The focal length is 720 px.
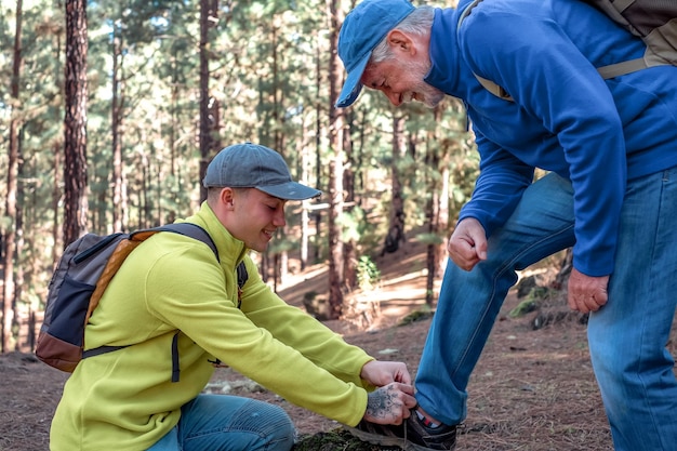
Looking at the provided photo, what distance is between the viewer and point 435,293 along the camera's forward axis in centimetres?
2050

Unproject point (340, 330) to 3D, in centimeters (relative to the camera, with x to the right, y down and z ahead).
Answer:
(3, 223, 1530)

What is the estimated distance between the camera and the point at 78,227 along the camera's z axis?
12570mm

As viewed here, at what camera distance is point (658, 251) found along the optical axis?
2322 mm

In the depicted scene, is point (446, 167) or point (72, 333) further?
point (446, 167)

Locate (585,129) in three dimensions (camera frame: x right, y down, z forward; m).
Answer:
(0.75, -0.29, 2.17)

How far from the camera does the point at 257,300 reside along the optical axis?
11.0 feet

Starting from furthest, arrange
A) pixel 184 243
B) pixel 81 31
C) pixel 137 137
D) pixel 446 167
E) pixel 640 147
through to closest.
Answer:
pixel 137 137 → pixel 446 167 → pixel 81 31 → pixel 184 243 → pixel 640 147

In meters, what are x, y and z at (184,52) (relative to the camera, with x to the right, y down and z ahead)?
(-6.95, -7.80, 32.47)

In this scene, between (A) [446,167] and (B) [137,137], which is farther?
(B) [137,137]

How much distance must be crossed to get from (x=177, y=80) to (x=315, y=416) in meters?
31.2

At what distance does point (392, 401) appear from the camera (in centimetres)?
280

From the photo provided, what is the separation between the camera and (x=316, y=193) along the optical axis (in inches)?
118

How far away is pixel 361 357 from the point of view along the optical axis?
3168 millimetres

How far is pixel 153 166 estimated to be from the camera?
50.5 m

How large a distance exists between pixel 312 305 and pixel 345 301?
6.28 feet

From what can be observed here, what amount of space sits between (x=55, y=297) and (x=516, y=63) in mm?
1926

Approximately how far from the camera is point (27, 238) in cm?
3278

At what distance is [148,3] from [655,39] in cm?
2520

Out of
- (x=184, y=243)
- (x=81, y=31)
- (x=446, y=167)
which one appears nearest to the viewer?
(x=184, y=243)

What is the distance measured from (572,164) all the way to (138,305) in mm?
1645

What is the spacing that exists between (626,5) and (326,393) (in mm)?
1693

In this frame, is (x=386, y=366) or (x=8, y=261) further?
(x=8, y=261)
